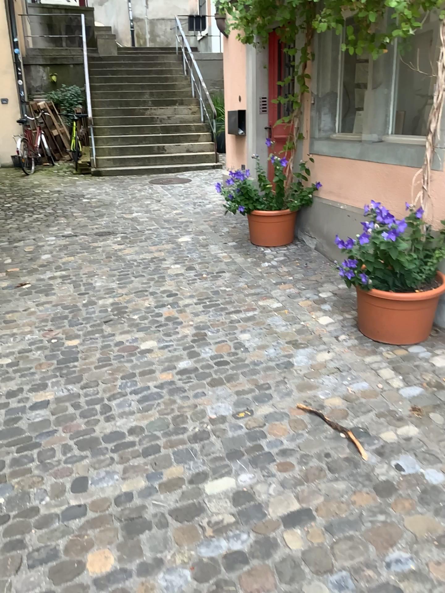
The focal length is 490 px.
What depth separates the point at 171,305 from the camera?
357 centimetres

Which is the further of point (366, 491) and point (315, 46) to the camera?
point (315, 46)

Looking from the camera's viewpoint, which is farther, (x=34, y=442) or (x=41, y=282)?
(x=41, y=282)

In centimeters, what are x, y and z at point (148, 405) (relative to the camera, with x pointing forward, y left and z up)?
(251, 37, -59)

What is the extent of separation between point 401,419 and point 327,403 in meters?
0.35

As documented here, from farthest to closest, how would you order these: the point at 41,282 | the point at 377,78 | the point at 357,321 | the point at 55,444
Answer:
the point at 41,282 → the point at 377,78 → the point at 357,321 → the point at 55,444

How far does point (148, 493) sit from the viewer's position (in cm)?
198

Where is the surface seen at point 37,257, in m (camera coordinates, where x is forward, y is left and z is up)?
(4.59, 1.71, 0.31)

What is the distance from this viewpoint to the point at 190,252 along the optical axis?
15.1 ft

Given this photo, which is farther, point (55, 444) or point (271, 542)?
point (55, 444)

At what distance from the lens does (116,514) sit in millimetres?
1896

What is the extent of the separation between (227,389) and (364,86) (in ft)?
9.76

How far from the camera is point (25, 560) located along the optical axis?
1.72 metres

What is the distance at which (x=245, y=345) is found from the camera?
3.03m

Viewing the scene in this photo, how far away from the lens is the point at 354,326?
10.6 feet

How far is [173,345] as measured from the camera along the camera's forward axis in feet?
10.0

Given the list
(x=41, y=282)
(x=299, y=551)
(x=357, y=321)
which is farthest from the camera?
(x=41, y=282)

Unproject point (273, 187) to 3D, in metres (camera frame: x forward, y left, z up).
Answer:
(4.55, -0.48, 0.94)

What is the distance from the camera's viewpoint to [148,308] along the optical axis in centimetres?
355

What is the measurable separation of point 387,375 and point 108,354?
1.61 metres

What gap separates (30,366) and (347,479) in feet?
6.21

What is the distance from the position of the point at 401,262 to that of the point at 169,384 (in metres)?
1.43

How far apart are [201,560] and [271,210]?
327cm
